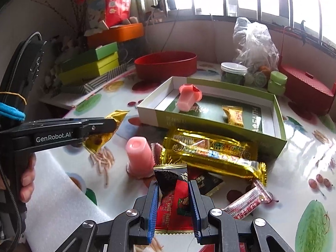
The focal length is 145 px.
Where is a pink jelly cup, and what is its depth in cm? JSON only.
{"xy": [139, 155], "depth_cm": 16.4}
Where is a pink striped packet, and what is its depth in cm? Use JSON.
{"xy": [250, 200], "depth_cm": 12.7}
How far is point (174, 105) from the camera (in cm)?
29.0
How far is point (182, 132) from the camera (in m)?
0.20
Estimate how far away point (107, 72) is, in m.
0.49
